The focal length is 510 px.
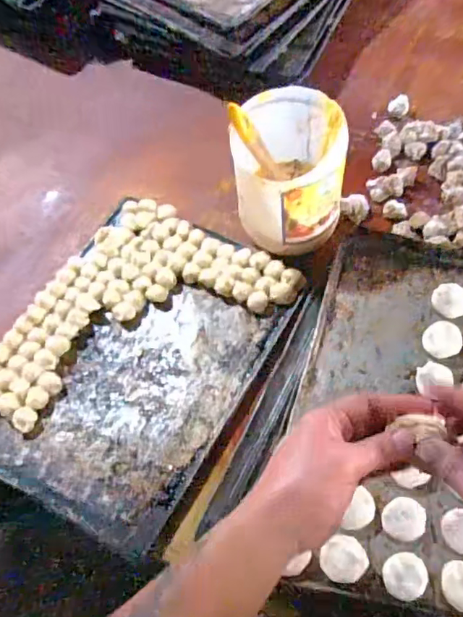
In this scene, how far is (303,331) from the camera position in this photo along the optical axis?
0.68 m

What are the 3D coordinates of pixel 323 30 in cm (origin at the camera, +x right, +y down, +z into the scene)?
(15.6, -45.4, 91.2)

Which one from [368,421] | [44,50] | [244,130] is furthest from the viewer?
[44,50]

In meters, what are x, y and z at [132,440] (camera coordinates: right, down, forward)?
(-0.128, 0.172, 0.661)

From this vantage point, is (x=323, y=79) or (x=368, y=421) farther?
(x=323, y=79)

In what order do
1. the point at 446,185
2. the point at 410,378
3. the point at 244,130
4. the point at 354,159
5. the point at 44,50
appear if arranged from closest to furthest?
the point at 410,378 < the point at 244,130 < the point at 446,185 < the point at 354,159 < the point at 44,50

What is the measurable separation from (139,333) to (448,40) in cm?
73.0

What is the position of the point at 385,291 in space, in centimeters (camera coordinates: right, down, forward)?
(20.2, -2.1, 66.8)

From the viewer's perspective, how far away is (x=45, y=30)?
38.40 inches

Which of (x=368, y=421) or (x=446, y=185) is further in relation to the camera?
(x=446, y=185)

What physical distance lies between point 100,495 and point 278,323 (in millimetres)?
317

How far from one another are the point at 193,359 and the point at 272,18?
563 millimetres

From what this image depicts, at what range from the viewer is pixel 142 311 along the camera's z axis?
0.74 metres

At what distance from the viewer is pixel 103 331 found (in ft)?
2.42

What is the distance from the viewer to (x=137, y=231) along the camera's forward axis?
792mm

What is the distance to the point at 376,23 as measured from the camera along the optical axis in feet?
3.13

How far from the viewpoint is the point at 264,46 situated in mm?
890

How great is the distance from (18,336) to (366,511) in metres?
0.51

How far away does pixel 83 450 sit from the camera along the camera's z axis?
65.9cm

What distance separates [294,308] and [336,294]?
0.218ft

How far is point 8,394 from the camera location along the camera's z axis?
69.1cm

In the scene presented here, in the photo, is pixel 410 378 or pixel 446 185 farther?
pixel 446 185

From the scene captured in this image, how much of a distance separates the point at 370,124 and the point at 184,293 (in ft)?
1.43
